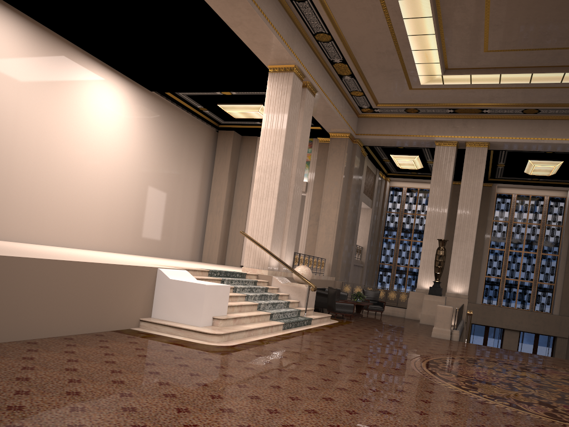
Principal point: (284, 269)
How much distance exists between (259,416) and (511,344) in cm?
2104

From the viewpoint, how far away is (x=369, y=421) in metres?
4.30

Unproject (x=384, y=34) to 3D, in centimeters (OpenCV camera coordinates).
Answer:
(250, -587, 1220)

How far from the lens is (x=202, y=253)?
66.3ft

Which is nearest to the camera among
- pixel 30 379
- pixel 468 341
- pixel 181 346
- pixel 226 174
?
pixel 30 379

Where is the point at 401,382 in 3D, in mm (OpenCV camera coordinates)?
(1474, 1417, 6170)

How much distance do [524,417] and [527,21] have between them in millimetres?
9698

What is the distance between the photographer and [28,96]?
11.9 meters

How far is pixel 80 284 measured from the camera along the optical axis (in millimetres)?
6418

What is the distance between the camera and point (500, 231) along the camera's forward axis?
2324 cm

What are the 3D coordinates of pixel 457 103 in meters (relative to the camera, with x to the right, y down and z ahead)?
(5.68, -5.47, 16.13)

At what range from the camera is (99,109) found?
1406cm

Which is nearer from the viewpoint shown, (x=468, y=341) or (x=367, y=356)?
(x=367, y=356)

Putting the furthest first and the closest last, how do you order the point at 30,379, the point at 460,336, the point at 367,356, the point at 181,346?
the point at 460,336 → the point at 367,356 → the point at 181,346 → the point at 30,379

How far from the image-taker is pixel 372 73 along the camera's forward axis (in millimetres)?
14651

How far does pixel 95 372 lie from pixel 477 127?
51.8 feet

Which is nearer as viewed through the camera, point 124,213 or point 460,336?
point 460,336

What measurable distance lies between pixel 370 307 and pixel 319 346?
8623 millimetres

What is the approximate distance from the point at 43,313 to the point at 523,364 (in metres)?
8.34

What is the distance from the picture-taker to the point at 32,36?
1181 cm

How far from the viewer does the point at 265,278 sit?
12489mm

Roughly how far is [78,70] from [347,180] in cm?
969
